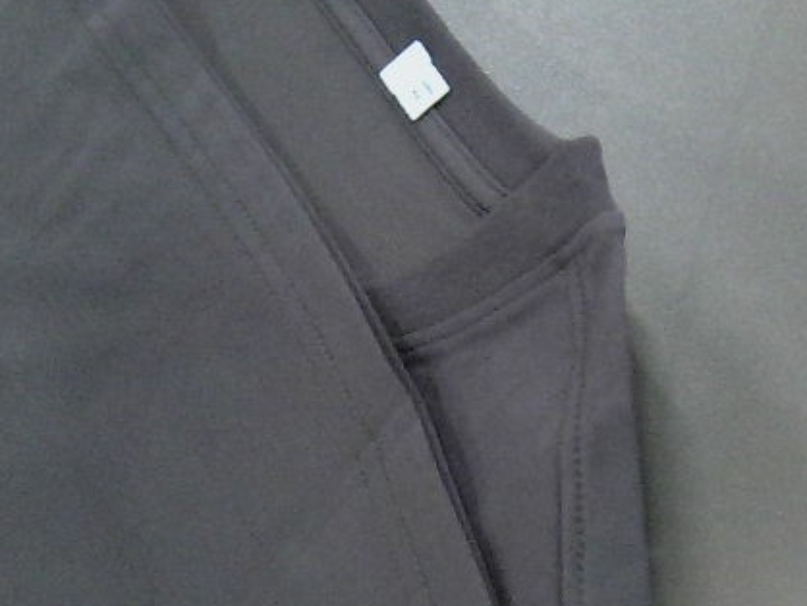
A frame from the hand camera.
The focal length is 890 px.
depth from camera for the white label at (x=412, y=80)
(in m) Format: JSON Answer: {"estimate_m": 0.242}
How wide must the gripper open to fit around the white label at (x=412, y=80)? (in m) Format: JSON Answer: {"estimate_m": 0.013}
